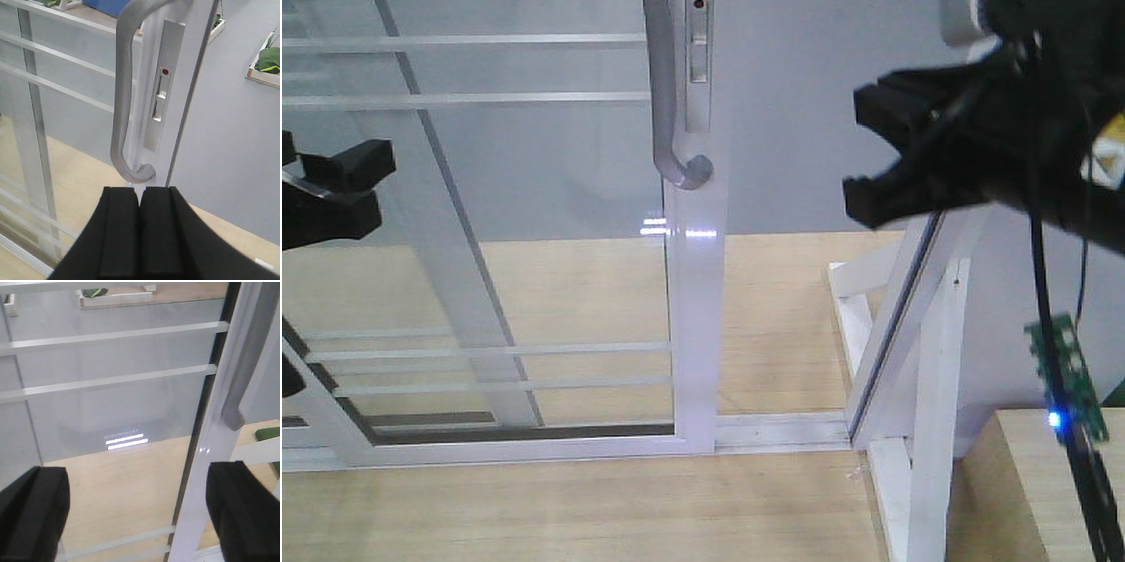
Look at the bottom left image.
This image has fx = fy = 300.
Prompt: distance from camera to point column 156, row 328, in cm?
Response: Looks like 37.0 cm.

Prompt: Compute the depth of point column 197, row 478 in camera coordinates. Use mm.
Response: Roughly 629 mm.

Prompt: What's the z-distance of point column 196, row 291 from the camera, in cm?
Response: About 35.2 cm from the camera.

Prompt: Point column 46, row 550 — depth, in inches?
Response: I'd say 3.5 in.

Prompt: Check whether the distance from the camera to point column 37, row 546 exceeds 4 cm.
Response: Yes

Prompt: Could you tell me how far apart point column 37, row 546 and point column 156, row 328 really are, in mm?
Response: Around 328 mm, point to point.

